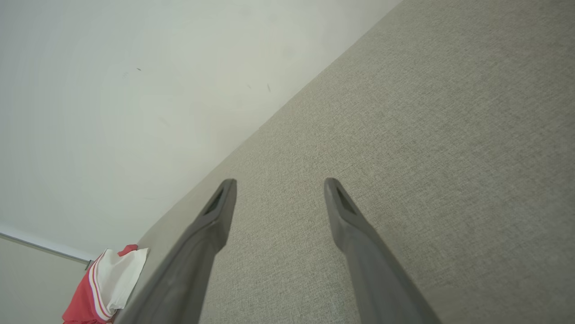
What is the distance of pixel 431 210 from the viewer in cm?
13.9

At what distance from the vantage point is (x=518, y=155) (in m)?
0.122

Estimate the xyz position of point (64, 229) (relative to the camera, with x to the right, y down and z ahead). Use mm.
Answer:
(-814, 252, 773)

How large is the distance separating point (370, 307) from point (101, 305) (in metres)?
0.523

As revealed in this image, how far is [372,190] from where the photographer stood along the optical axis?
0.173 m

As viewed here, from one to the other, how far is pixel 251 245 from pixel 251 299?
0.162ft

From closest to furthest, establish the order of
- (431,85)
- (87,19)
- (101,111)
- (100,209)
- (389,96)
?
(431,85) → (389,96) → (87,19) → (101,111) → (100,209)

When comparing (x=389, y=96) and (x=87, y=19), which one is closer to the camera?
(x=389, y=96)

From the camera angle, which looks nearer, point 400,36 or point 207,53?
point 400,36

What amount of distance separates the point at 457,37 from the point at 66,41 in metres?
0.673

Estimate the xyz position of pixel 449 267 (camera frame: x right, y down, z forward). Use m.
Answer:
(0.091, 0.060, 0.119)

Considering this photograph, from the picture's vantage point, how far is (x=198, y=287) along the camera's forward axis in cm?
6.6

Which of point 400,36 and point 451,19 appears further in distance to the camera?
point 400,36

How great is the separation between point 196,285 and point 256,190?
21.6cm

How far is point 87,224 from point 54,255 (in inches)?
8.84

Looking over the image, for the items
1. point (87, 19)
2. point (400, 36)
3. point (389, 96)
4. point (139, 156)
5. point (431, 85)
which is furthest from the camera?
point (139, 156)

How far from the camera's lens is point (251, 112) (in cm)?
56.6

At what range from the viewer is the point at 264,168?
297mm

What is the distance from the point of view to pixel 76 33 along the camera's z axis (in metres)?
0.426

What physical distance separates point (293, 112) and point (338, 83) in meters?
0.082

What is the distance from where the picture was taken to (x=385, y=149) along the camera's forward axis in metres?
0.184

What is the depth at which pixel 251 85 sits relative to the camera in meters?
0.523

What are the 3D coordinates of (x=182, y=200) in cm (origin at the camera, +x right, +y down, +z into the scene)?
(-23.1, 8.8, 49.1)
